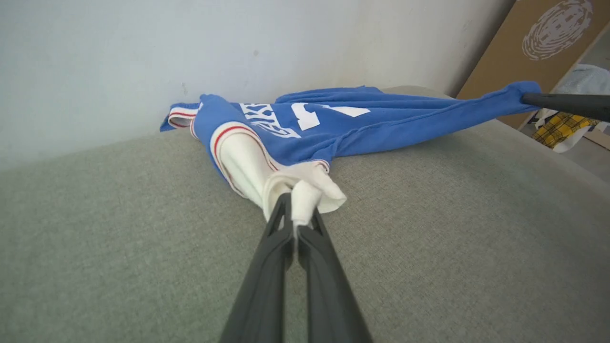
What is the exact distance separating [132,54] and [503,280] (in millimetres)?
471

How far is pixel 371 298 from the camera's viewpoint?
0.503 feet

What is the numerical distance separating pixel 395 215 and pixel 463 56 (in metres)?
0.927

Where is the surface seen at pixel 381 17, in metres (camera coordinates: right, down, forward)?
(0.174, -0.326, 0.510)

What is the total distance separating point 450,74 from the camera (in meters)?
0.863

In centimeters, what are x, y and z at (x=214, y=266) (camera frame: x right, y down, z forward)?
(-5.9, 6.8, 15.7)

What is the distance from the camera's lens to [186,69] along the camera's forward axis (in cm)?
35.6

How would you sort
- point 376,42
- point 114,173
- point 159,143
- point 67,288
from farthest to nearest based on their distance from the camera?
point 376,42 → point 159,143 → point 114,173 → point 67,288

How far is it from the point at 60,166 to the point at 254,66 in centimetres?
30.3

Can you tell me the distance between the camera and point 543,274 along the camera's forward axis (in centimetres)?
19.1

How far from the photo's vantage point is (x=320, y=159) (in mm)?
237

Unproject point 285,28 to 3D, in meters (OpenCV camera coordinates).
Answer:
(-0.031, -0.238, 0.406)

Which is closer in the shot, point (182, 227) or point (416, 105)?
point (182, 227)

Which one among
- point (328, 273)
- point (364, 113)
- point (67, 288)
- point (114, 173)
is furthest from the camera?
point (364, 113)

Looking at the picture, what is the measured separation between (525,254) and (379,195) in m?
0.139

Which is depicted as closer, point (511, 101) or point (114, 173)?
point (114, 173)

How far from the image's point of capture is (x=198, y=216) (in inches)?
7.31

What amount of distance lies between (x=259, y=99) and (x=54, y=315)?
40.6 centimetres

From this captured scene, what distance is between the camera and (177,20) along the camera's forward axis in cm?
31.2

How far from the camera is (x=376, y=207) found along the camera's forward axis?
211mm

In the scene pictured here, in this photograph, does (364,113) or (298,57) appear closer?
(364,113)

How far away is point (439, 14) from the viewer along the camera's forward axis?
61.3 cm

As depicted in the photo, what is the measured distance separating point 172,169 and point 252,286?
0.201 m
